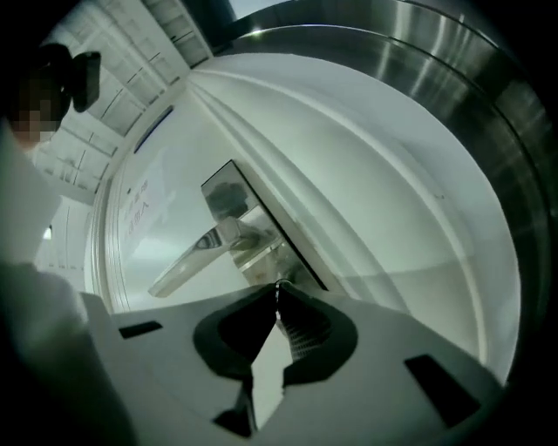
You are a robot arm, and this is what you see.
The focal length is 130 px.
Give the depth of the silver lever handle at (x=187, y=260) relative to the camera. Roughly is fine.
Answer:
10 centimeters
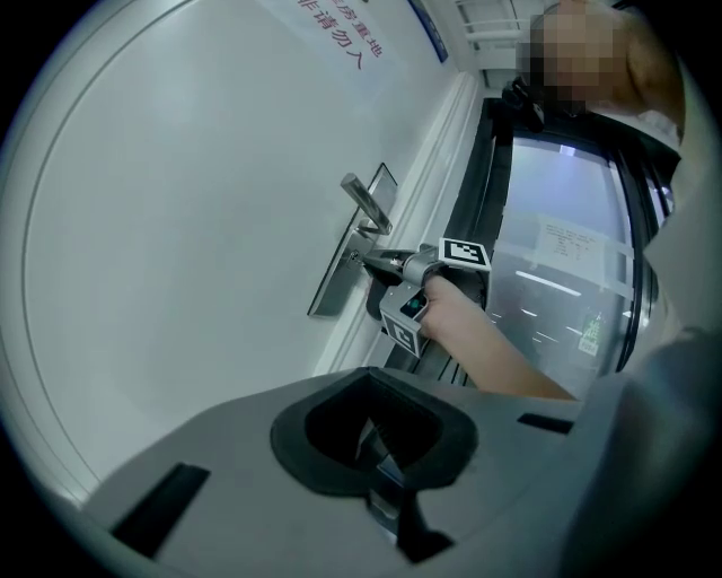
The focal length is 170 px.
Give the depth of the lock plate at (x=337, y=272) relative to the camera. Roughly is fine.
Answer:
31 centimeters
